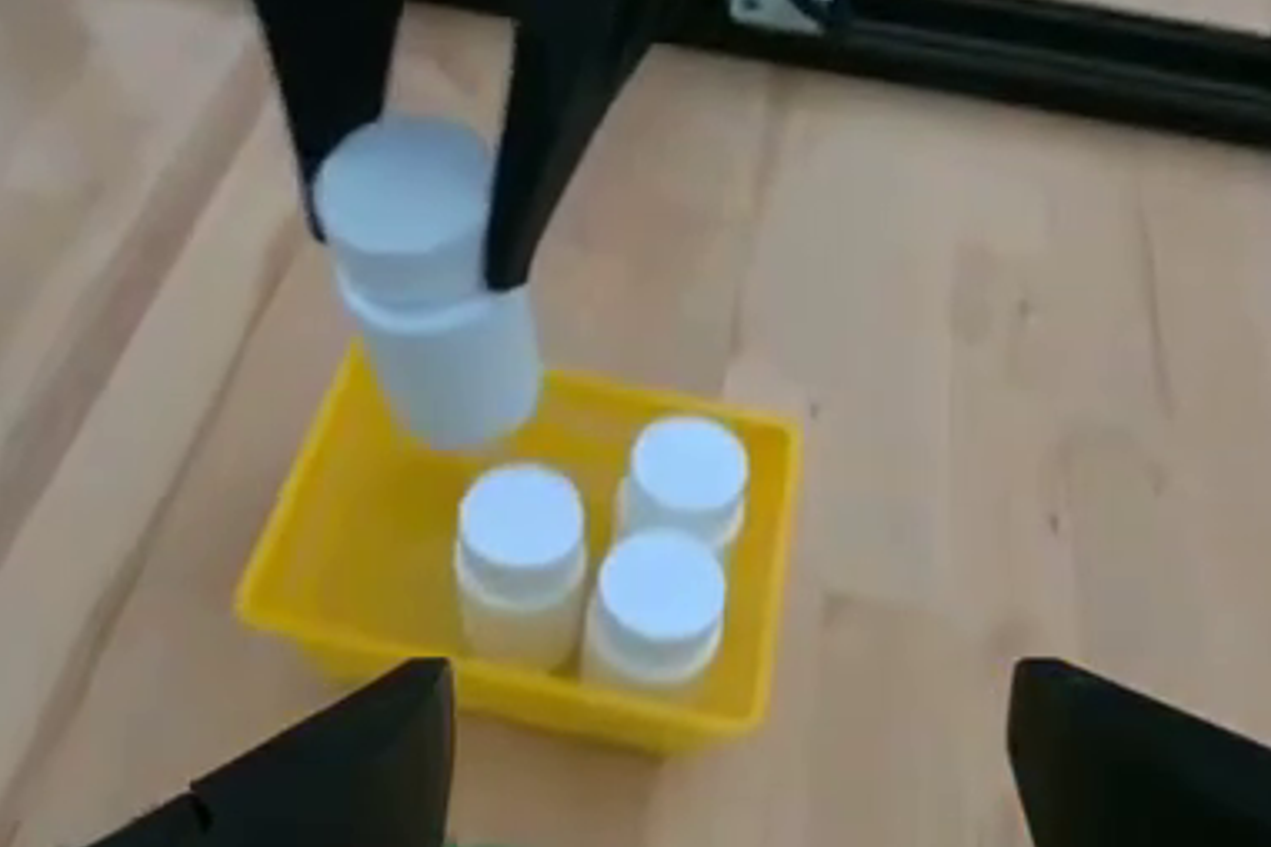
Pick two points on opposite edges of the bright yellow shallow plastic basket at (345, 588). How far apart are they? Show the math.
True span ≈ 15.3 cm
Edges: (280, 491), (782, 598)
Apparent span = sqrt((782 - 280)^2 + (598 - 491)^2) = 513 px
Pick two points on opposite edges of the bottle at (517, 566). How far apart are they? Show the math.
True span ≈ 3.7 cm
Edges: (455, 566), (585, 566)
Apparent span = 585 - 455 = 130 px
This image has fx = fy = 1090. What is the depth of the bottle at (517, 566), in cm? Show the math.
Depth = focal length * true span / apparent span = 1090 * 3.7 / 130 = 31.0 cm
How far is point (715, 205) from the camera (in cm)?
49.3
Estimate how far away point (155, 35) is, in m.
0.53
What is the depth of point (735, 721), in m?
0.30
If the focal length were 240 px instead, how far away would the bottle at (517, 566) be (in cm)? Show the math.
Depth = focal length * true span / apparent span = 240 * 3.7 / 130 = 6.8 cm
